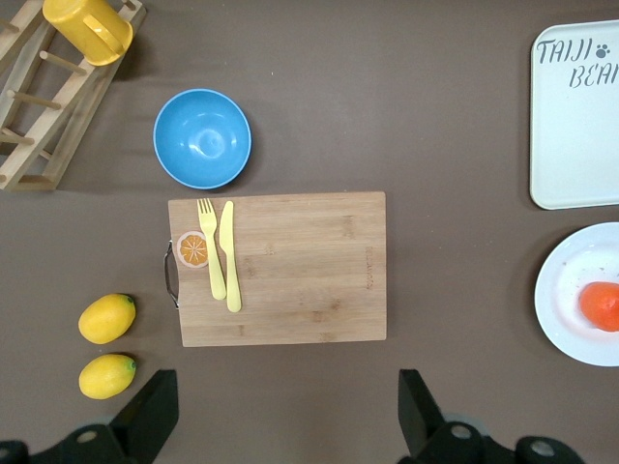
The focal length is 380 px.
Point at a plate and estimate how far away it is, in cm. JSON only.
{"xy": [570, 290], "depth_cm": 60.2}
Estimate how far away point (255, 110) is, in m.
0.560
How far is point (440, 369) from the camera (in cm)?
62.3
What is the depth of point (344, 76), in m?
0.553
